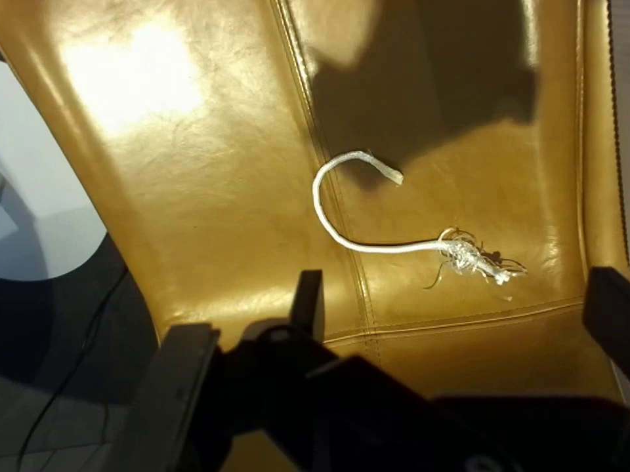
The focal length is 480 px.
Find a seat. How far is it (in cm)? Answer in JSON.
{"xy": [203, 97], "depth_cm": 40.0}
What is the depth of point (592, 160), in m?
0.405
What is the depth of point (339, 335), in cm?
47.1
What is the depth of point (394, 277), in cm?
46.2
